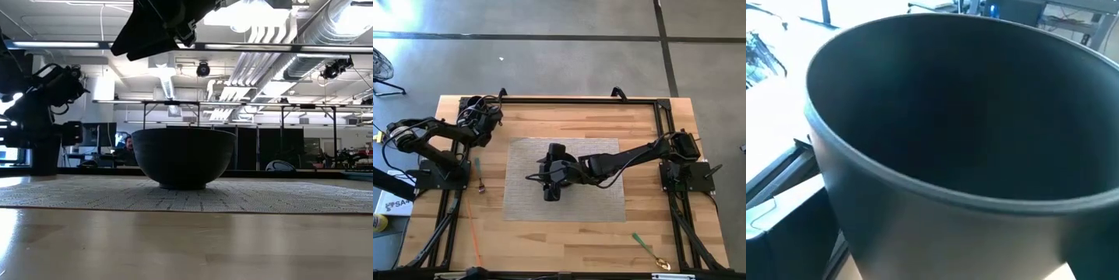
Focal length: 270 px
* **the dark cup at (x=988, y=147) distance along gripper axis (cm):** 1.9
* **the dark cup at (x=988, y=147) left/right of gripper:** right
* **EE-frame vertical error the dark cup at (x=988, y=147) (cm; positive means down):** -0.6
